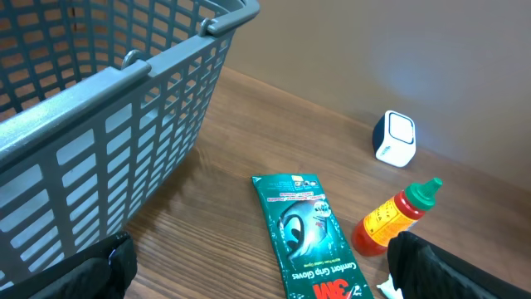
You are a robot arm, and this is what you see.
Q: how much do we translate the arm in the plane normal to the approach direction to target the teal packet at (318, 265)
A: 7.7 centimetres to the right, 26.0 centimetres down.
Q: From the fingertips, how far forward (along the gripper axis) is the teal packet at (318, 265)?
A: ~21.5 centimetres.
